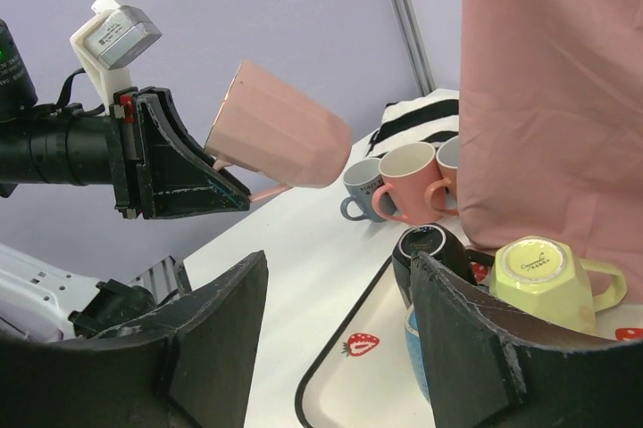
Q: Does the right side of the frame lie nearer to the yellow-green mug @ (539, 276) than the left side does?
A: yes
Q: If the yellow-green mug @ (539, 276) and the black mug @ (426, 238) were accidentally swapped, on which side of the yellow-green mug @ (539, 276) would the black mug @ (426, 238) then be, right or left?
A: right
